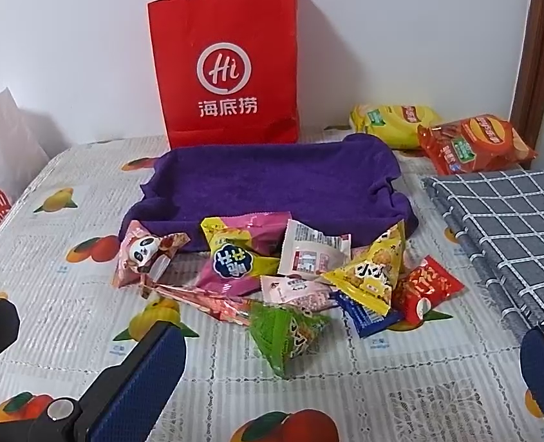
Distance of the spot at pixel x=216, y=272 from the lens in cm?

38.9 cm

i need the depth for the spot at pixel x=149, y=257
Report lengths in cm.

39.0 cm

Estimate how far from the lens the spot at pixel x=89, y=17 is. Report lengths in cm.

62.6 cm

farther from camera: the spot at pixel x=62, y=247 than the spot at pixel x=304, y=113? Write 1 for yes and 0 for no.

0

Find the real distance, not the image one, between the spot at pixel x=504, y=408 and the spot at pixel x=89, y=17. Report lengths in cm.

84.7 cm

What is the true 3D distance from the spot at pixel x=304, y=113 to the spot at pixel x=216, y=272 in cm?

45.0 cm

